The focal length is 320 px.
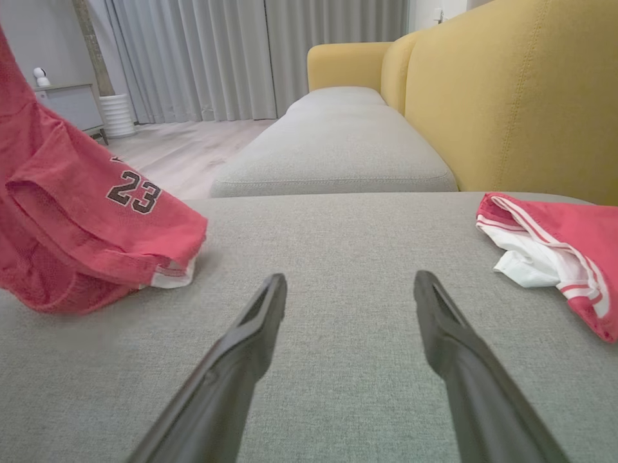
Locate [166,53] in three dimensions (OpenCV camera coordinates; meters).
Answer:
(-1.541, -1.941, 3.759)

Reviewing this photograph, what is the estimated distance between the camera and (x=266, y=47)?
11.895 ft

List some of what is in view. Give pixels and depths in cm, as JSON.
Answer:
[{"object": "jersey", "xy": [61, 213], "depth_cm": 25.9}, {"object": "seat", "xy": [457, 249], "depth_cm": 30.4}]

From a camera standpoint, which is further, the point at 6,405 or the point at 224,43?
the point at 224,43

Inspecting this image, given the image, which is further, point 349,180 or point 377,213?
point 349,180

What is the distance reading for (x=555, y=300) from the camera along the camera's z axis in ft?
0.752

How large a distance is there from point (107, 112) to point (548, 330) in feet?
12.687

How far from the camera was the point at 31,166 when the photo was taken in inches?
10.07

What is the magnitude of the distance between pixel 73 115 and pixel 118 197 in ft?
10.113

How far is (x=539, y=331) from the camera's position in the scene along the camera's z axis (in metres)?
0.206

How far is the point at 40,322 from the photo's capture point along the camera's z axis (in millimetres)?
266

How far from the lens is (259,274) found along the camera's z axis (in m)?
0.292

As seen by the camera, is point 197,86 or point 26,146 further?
point 197,86

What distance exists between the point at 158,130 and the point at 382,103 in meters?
2.789

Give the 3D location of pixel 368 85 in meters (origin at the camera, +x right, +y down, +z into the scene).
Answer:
(0.517, -1.261, 2.795)

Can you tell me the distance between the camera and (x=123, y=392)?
0.670 feet

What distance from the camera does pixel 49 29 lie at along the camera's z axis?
9.548 ft

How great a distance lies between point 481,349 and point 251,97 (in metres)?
4.178
